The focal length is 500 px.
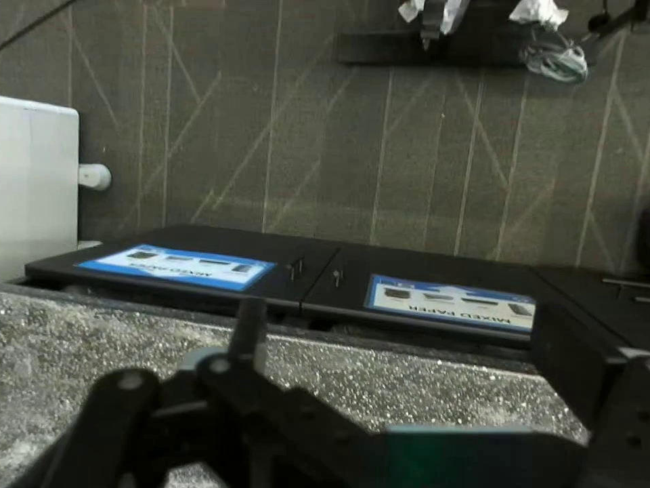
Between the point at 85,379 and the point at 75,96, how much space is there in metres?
1.123

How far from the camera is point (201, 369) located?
4.38 inches

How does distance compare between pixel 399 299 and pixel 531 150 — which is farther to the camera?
pixel 531 150

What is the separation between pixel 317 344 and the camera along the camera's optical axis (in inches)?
21.52

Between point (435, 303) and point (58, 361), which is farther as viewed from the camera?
point (435, 303)

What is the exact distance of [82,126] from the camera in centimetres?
145.2

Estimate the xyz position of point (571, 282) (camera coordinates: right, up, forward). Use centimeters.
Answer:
(49.8, -7.8, 102.5)

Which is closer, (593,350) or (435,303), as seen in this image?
(593,350)

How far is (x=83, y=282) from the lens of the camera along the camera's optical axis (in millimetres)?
765

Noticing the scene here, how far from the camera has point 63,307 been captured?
583 millimetres

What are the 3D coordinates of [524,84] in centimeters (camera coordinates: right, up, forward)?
(49.3, 39.6, 125.5)

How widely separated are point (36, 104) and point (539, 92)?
50.03 inches

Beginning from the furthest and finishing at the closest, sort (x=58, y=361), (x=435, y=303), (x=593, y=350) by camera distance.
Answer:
1. (x=435, y=303)
2. (x=58, y=361)
3. (x=593, y=350)

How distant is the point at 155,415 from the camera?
10.2 centimetres

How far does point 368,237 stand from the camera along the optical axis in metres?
1.371

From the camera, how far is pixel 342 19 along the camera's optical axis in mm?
1287

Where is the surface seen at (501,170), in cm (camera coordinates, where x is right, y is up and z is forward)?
(45.2, 18.9, 129.6)

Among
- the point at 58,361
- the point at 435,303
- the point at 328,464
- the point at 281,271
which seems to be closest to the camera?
the point at 328,464

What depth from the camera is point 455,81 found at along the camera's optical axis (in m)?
1.275

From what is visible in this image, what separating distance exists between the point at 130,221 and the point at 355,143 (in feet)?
2.339

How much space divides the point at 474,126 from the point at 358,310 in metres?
0.768

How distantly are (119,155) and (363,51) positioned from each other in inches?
30.00

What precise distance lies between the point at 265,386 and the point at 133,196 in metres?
1.478
